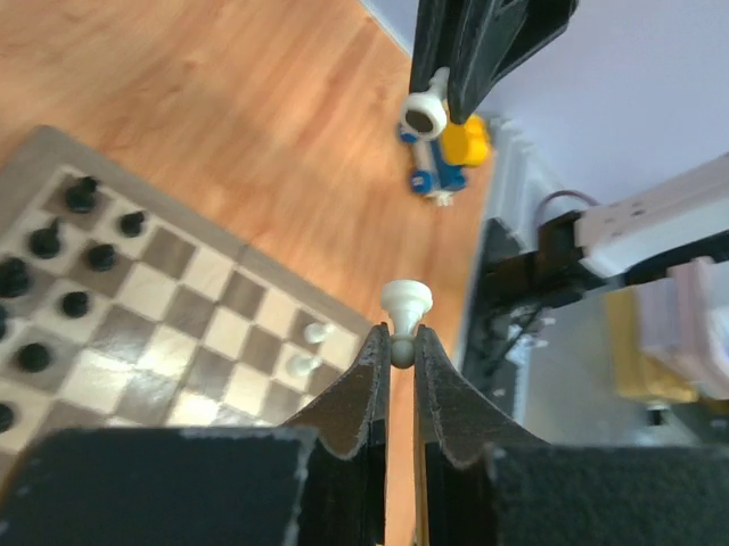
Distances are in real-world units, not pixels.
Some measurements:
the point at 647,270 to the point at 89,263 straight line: 87.3cm
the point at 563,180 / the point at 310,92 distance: 52.6cm
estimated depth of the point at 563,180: 84.2cm
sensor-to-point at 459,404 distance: 8.6cm
